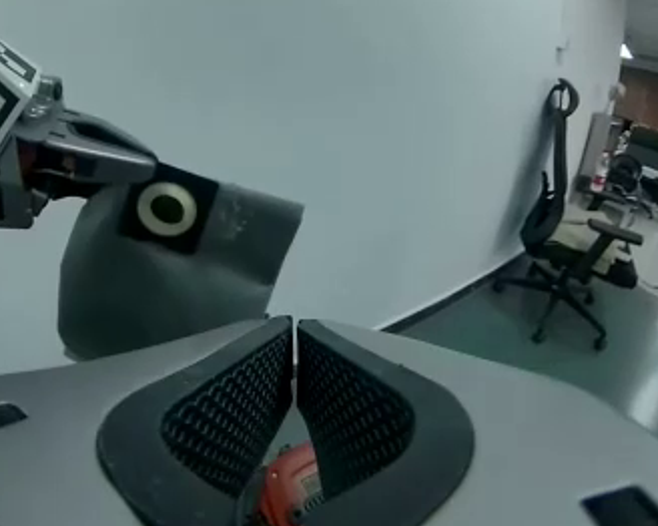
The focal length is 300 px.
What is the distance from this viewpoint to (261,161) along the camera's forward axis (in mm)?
600

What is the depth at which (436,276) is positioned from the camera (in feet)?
4.274

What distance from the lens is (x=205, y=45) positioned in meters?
0.401

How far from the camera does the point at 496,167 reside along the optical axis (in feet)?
3.746

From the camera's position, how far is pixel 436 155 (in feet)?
2.925

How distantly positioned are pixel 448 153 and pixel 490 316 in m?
0.952

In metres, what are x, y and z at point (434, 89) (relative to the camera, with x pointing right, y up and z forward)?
(0.314, 0.471, 0.742)

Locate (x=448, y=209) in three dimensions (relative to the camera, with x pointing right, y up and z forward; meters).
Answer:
(0.445, 0.180, 1.089)

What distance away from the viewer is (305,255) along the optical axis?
830mm

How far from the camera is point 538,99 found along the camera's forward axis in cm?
109.6

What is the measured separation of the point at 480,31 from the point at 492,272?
128.8cm

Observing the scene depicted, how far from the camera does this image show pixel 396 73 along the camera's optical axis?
646 mm

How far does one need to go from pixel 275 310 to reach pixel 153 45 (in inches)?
28.74

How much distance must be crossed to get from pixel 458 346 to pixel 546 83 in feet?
4.095

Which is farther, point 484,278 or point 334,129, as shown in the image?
point 484,278

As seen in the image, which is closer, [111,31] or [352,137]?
[111,31]

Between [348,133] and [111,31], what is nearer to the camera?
[111,31]
